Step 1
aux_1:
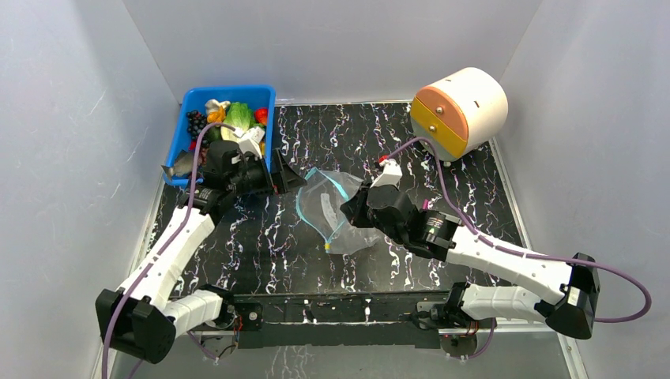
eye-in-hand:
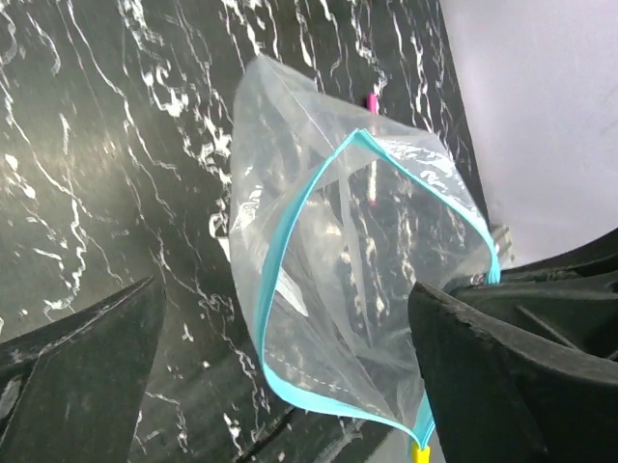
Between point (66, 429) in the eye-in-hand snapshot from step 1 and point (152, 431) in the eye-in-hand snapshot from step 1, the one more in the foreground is point (66, 429) in the eye-in-hand snapshot from step 1.
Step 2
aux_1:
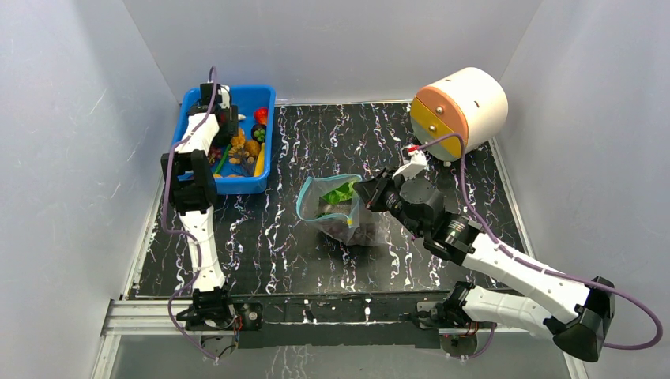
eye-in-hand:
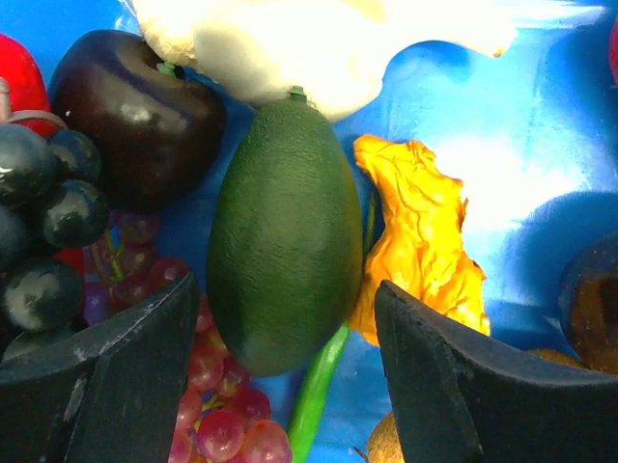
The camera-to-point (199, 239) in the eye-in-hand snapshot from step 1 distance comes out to 36 cm.
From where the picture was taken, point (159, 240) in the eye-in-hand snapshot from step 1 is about 34 cm away.
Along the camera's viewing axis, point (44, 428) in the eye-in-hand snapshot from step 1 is 8 cm out.
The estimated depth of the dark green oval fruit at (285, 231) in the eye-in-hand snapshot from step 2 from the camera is 12 cm.
